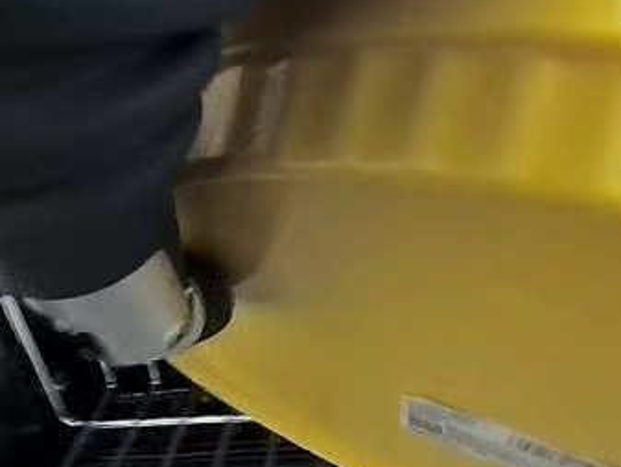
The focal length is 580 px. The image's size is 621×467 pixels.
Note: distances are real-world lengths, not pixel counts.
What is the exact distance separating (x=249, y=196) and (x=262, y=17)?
0.03 m

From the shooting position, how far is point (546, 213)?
7.0 cm

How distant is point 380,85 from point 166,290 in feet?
0.18

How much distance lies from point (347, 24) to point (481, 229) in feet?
0.11

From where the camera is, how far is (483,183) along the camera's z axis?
6.7 cm

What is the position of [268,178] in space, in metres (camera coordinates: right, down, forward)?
(-0.006, -0.008, 0.088)

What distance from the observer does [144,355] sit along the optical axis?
0.359 feet

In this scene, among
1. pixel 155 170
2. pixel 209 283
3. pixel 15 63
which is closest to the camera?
pixel 15 63

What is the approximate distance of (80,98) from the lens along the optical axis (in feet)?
0.20

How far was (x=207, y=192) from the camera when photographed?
104 mm

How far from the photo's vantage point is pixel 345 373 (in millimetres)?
158

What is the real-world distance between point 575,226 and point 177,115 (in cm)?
5.1

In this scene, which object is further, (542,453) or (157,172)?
(542,453)

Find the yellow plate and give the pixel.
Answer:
(609, 277)

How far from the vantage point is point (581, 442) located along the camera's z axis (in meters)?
0.14

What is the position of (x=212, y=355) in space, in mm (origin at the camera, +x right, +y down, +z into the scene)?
(-28, 35, 170)

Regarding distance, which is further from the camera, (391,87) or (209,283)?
(209,283)

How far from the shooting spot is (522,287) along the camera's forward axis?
0.301ft
